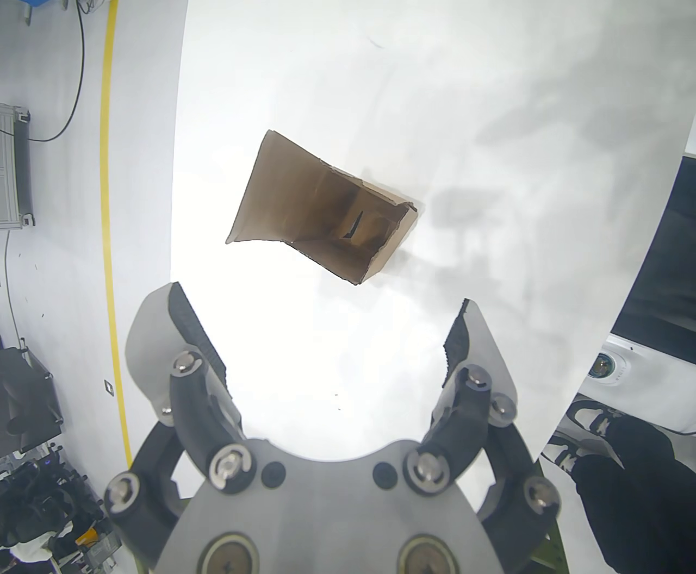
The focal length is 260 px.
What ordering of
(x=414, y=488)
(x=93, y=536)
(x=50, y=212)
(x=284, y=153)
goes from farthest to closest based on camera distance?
(x=93, y=536) → (x=50, y=212) → (x=284, y=153) → (x=414, y=488)

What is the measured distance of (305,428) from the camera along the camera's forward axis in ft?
1.35

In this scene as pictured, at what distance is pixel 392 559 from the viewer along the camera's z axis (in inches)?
1.82

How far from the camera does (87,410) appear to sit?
242.2cm

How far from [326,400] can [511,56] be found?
17.79 inches

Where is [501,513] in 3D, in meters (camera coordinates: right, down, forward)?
(0.041, 0.054, 0.059)

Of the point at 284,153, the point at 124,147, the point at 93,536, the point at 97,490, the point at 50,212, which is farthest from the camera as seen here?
the point at 97,490

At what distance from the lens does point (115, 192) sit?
4.963 ft

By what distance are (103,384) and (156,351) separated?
294.1cm

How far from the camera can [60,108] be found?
1605 mm

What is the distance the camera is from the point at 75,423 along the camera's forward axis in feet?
8.82

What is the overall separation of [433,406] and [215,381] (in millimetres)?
319

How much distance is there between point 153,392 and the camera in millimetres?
74

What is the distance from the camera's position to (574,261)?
9.53 inches

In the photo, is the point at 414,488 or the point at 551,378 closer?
the point at 414,488

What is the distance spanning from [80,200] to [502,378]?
2505mm

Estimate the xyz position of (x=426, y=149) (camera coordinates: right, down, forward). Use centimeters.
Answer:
(9.9, -15.0, 27.1)

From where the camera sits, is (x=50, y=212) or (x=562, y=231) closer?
(x=562, y=231)

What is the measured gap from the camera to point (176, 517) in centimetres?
6.2

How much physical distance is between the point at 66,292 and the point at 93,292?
0.50 m

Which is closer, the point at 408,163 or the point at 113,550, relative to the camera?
the point at 408,163

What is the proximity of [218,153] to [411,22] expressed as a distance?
28.1cm

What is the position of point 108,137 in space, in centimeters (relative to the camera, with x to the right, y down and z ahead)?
(-132.7, -91.1, 143.9)
